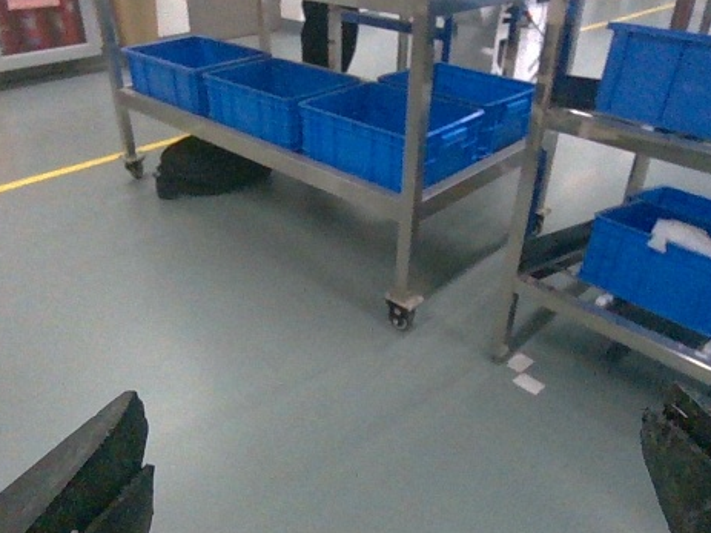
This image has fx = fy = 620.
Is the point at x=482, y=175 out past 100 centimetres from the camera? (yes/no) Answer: Yes
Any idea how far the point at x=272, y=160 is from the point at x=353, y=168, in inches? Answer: 11.8 inches
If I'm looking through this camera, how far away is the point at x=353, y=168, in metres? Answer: 1.700 metres
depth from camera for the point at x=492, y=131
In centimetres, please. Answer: 178.7 centimetres
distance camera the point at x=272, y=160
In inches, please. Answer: 73.5 inches
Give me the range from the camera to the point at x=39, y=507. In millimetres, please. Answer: 74 millimetres
